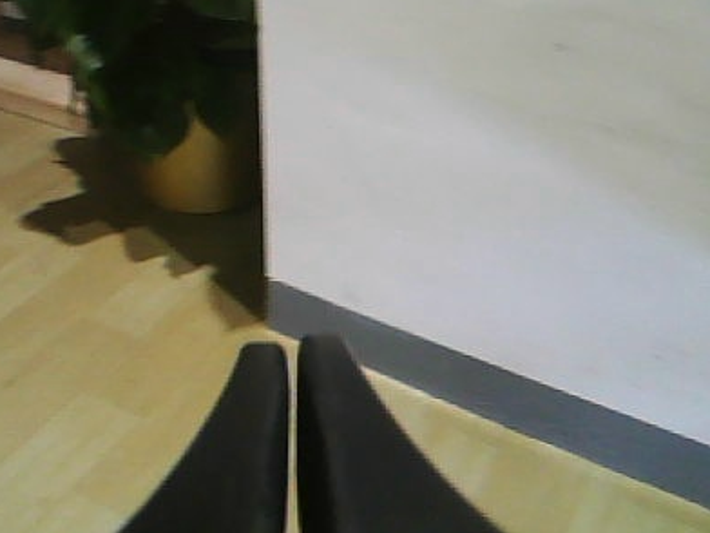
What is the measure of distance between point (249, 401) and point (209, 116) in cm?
159.2

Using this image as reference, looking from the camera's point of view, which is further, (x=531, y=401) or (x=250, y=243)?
(x=250, y=243)

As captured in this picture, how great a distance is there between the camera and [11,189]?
1.973 meters

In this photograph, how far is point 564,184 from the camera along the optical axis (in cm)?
116.4

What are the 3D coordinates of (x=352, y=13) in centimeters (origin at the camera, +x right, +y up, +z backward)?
(-0.2, 33.8, -118.4)

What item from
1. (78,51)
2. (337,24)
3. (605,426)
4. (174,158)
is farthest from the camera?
(174,158)

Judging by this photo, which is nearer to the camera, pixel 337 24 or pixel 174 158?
pixel 337 24

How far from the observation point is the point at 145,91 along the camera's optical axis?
158.5 cm

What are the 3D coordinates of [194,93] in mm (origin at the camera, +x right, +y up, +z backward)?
(-293, 316, -1616)

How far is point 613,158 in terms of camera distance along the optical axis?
1.114 meters

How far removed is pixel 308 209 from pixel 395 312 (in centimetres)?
21.0

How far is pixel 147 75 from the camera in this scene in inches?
61.98

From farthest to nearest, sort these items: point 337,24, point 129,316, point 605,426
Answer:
point 129,316 → point 605,426 → point 337,24

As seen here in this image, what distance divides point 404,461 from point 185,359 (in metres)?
1.482

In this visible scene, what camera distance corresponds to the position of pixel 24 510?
1272 mm

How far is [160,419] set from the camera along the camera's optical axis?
55.98 inches

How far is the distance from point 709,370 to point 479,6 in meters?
0.547

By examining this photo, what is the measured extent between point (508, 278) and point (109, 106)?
0.738 m

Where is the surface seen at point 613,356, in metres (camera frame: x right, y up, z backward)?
(0.346, -0.118, -1.266)

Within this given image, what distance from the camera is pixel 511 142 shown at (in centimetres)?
117.0

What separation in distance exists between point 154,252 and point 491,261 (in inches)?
30.78

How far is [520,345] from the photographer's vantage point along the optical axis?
1332 millimetres

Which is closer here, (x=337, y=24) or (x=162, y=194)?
(x=337, y=24)
